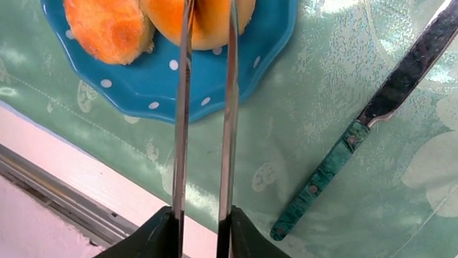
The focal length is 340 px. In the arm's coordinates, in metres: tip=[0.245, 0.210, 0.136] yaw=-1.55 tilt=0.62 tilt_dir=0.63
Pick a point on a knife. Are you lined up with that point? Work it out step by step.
Knife: pixel (451, 16)
Spot straight below the gripper: (268, 143)
Gap right in the picture ≈ 0.098 m
Gap up in the picture ≈ 0.085 m
Picture right, in the arm's axes = (cos(yaw), sin(yaw)) = (cos(-1.55), sin(-1.55)) = (0.021, -1.000)
Picture up, in the arm's axes = (-sin(yaw), cos(yaw)) = (1.000, 0.021)
Move = gap right × picture right + gap up × picture up = 0.098 × (0.021, -1.000) + 0.085 × (1.000, 0.021) = (0.087, -0.096) m
New position = tip + move = (0.245, 0.210) + (0.087, -0.096) = (0.332, 0.114) m
Distance to move = √(0.087² + (-0.096)²) = 0.130 m
Lined up (within 0.02 m)? 0.130 ≥ 0.02, so no
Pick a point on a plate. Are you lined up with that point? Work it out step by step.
Plate: pixel (142, 88)
Spot straight below the gripper: (268, 143)
Gap right in the picture ≈ -0.103 m
Gap up in the picture ≈ 0.035 m
Picture right, in the arm's axes = (cos(yaw), sin(yaw)) = (cos(-1.55), sin(-1.55)) = (0.021, -1.000)
Picture up, in the arm's axes = (-sin(yaw), cos(yaw)) = (1.000, 0.021)
Move = gap right × picture right + gap up × picture up = -0.103 × (0.021, -1.000) + 0.035 × (1.000, 0.021) = (0.033, 0.104) m
New position = tip + move = (0.245, 0.210) + (0.033, 0.104) = (0.278, 0.314) m
Distance to move = √(0.033² + 0.104²) = 0.109 m
Lined up (within 0.02 m)? 0.109 ≥ 0.02, so no
